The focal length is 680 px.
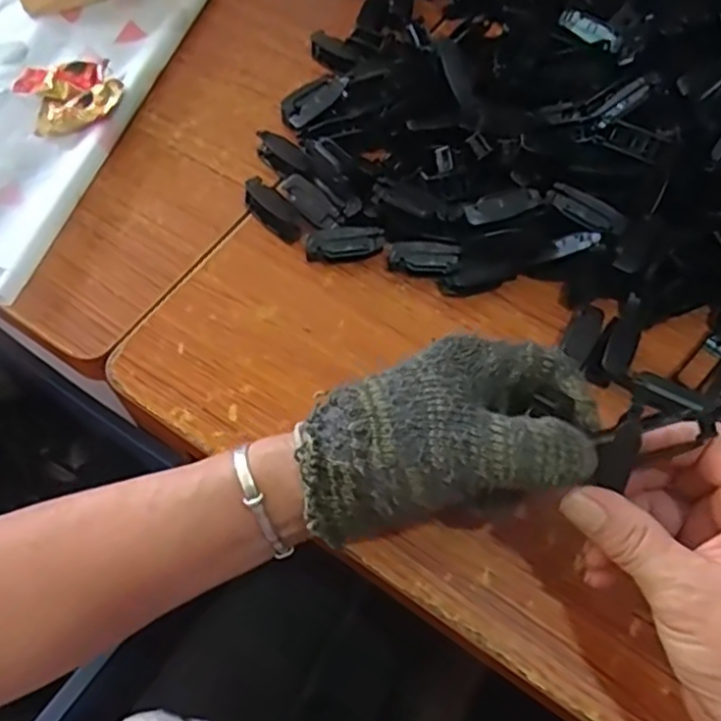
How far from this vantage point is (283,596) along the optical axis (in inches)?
18.67

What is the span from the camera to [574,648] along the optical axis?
327 millimetres

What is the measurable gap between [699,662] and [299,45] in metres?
0.49

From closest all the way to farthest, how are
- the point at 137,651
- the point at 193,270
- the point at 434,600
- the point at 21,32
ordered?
the point at 434,600 → the point at 193,270 → the point at 21,32 → the point at 137,651

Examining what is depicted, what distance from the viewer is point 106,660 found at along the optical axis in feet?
1.93

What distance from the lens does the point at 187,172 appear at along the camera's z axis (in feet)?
1.52

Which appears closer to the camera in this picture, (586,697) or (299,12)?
(586,697)

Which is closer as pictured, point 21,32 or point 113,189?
point 113,189

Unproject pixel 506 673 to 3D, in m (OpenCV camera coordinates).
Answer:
(0.070, 0.150, 0.324)

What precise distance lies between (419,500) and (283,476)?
0.06 meters

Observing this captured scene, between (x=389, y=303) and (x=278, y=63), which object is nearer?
(x=389, y=303)

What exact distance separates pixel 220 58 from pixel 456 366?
350 millimetres

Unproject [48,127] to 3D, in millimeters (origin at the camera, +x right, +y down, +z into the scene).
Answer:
(-217, -162, 469)

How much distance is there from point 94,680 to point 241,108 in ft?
1.61

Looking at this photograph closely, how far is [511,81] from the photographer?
0.46 meters

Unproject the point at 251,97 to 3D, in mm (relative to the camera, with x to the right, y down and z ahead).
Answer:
(-81, -196, 504)

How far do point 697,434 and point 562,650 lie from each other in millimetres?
125

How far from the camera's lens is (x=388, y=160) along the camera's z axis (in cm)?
45.0

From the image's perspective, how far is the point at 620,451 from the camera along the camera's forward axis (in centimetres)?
28.3

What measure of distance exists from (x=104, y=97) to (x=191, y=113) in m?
0.06

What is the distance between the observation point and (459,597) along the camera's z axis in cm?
33.7

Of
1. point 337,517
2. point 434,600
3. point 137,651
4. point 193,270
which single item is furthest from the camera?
point 137,651

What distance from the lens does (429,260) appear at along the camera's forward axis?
0.42 meters
